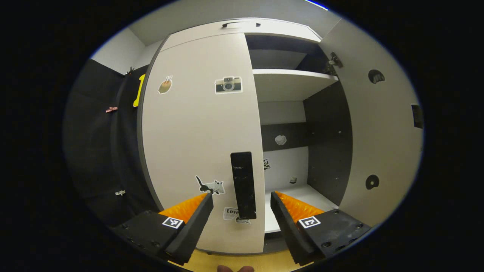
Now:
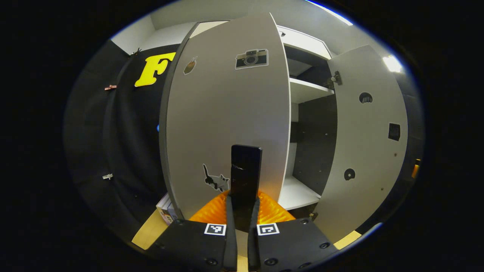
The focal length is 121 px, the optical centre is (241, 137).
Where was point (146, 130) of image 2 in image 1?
hidden
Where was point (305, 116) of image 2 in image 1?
[313, 113]
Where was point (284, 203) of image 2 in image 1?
hidden
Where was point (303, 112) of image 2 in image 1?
[310, 109]
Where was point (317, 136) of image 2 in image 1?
[329, 135]
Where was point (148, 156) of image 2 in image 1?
hidden
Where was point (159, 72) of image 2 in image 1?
hidden
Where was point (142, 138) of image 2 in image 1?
hidden
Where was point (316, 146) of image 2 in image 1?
[329, 148]
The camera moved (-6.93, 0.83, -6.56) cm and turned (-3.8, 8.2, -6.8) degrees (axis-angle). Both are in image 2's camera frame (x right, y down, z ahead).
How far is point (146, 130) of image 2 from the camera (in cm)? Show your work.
Match in image 1: hidden, so can't triangulate
Depth by eye: about 58.2 cm
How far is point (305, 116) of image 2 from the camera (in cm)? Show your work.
Match in image 1: (313, 113)
Lens distortion: too large to triangulate
Depth by eye: about 52.0 cm
